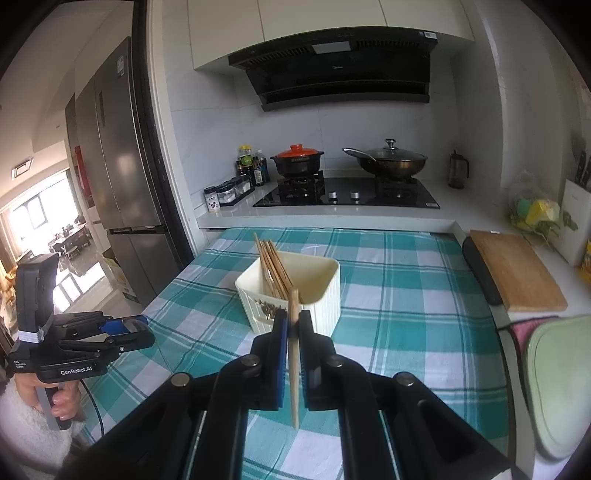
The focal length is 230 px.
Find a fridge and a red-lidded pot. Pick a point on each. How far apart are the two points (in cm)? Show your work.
Fridge: pixel (124, 179), depth ~ 90.5 cm
Red-lidded pot: pixel (296, 162), depth ~ 92.9 cm
Gap across the image ~ 89.9 cm
Depth gap = 92.9 - 90.5 = 2.4 cm
Total distance = sqrt(gap across the image**2 + depth gap**2) = sqrt(89.9**2 + 2.4**2) = 89.9 cm
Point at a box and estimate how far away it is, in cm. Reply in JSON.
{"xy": [314, 276], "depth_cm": 43.8}
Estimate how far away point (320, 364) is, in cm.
8.0
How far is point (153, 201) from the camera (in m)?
0.903
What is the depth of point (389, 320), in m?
0.411
